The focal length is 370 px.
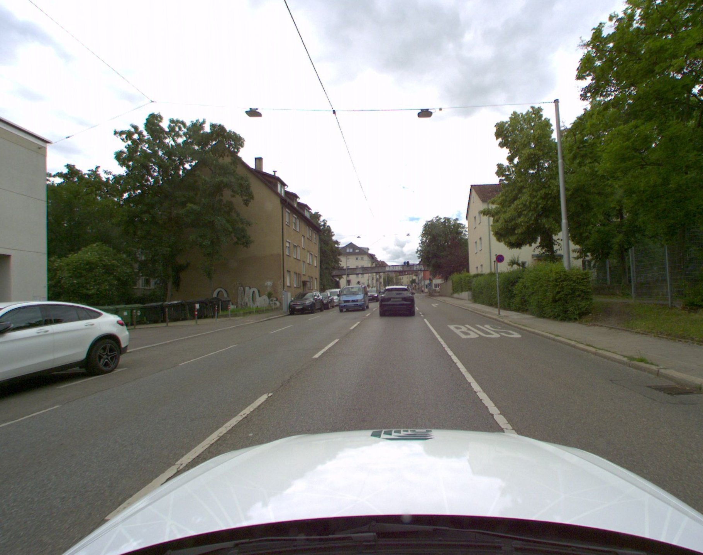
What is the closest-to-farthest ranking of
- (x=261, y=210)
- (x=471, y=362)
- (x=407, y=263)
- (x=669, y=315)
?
(x=471, y=362) < (x=669, y=315) < (x=261, y=210) < (x=407, y=263)

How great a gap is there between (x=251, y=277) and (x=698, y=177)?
3086 centimetres

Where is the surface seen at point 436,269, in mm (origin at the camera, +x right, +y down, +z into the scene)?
(13226, -1192, 56349)

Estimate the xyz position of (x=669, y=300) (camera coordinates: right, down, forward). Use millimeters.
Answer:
(12202, 858, 12935)

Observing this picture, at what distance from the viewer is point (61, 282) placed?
95.5ft

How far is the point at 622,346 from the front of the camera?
293 inches

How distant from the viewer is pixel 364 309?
27.1m

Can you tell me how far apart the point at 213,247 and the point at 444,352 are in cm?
2544

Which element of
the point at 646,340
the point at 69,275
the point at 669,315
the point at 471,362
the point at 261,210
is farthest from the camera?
the point at 261,210

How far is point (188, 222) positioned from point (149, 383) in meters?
23.5

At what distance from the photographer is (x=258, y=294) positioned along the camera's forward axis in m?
34.1

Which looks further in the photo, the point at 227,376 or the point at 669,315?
the point at 669,315

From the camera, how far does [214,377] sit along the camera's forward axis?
712 cm

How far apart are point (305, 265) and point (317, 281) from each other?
227 inches

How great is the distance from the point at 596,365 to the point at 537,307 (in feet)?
31.5

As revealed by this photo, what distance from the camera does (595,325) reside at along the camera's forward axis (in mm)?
10878

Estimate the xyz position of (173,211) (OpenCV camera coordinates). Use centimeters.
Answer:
(-1329, -495, 3062)

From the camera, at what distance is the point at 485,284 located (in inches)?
973

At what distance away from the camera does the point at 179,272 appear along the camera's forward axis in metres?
35.1

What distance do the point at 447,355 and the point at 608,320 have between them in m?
7.14

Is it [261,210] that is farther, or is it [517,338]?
[261,210]

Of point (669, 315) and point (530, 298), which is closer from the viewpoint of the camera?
point (669, 315)

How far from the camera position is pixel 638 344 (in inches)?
295
